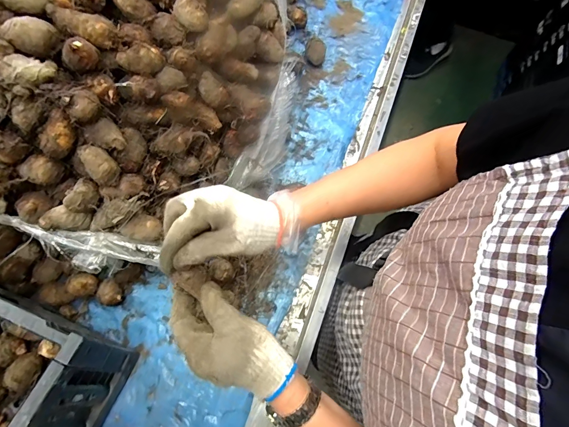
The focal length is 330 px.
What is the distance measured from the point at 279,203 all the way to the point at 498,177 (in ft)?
0.683

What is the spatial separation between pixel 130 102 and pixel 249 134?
0.173m

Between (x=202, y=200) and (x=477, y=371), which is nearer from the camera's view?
(x=477, y=371)

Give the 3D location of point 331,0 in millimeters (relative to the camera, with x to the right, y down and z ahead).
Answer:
(101, -466, 720)

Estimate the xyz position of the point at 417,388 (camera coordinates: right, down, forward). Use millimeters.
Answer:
(93, 123, 233)

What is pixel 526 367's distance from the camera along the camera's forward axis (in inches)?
7.17

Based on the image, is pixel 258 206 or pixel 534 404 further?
pixel 258 206

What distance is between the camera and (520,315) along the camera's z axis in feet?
0.634

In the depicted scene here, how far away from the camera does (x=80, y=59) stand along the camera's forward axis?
1.185 feet

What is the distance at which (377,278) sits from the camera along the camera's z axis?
334 millimetres

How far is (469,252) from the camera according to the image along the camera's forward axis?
0.791ft

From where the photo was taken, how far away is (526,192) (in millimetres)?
226

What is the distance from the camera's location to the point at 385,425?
262 mm

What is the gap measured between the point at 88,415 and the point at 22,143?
36.6cm

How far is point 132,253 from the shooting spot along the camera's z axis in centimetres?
44.6

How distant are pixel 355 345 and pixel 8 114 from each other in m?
0.497

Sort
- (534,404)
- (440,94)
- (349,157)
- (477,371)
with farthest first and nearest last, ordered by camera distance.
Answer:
(440,94) → (349,157) → (477,371) → (534,404)

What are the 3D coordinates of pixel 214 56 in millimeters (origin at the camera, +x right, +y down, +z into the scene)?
(-100, -223, 462)

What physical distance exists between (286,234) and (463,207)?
171mm

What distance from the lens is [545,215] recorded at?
8.01 inches

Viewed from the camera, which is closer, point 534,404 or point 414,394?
point 534,404

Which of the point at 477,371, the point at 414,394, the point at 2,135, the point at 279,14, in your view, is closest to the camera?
the point at 477,371

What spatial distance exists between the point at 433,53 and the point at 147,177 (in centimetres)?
150.0
